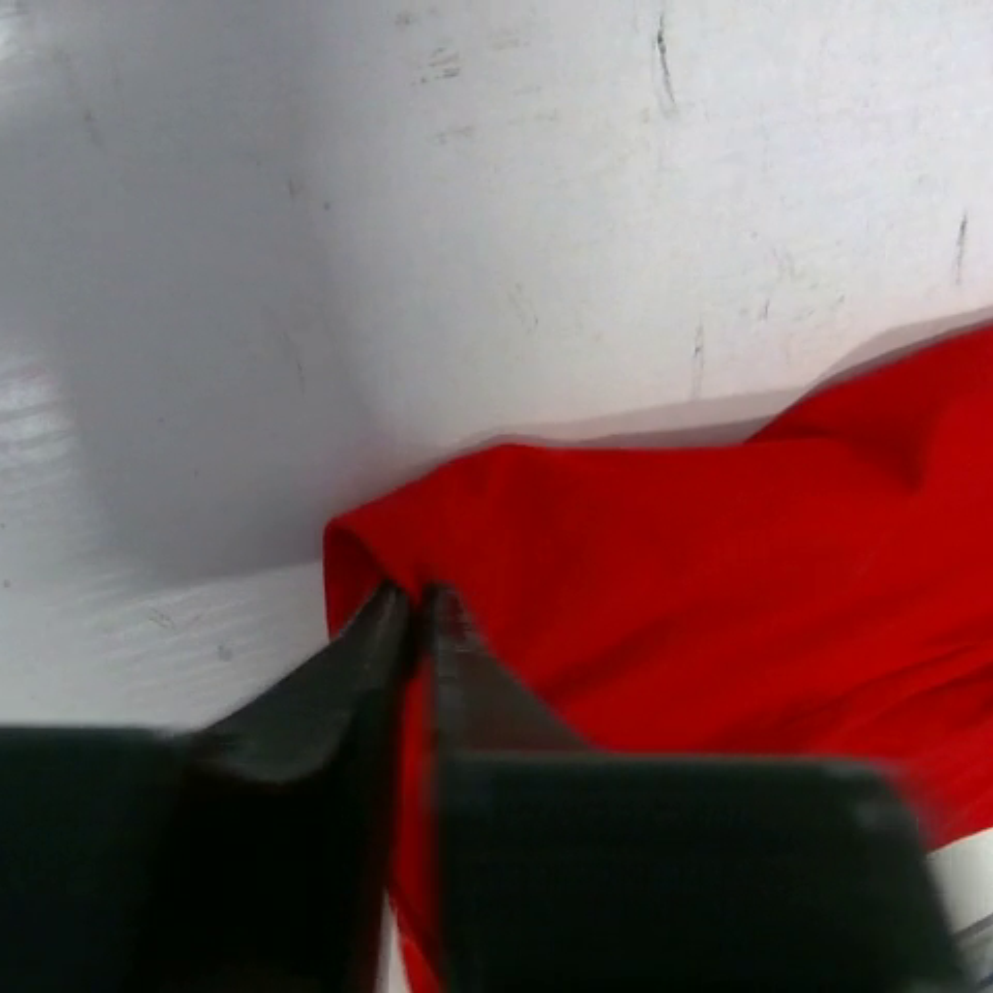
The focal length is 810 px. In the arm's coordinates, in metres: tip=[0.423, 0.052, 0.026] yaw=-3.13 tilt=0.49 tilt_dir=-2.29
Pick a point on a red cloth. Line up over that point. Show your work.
Red cloth: pixel (880, 578)
Where the gripper would land: (406, 572)
Offset right in the image ≈ 0.125 m
Offset up in the image ≈ -0.028 m
Image right, in the arm's axes = (cos(yaw), sin(yaw)) = (cos(-3.13), sin(-3.13)) = (-1.000, -0.012)
Image up, in the arm's axes = (-sin(yaw), cos(yaw)) = (0.012, -1.000)
Move = offset right × image right + offset up × image up = 0.125 × (-1.000, -0.012) + (-0.028) × (0.012, -1.000) = (-0.125, 0.026) m
New position = tip + move = (0.423, 0.052) + (-0.125, 0.026) = (0.298, 0.078) m
Length of the move = √((-0.125)² + 0.026²) = 0.128 m
Lined up before the move (within 0.02 m)? 0.128 ≥ 0.02, so no
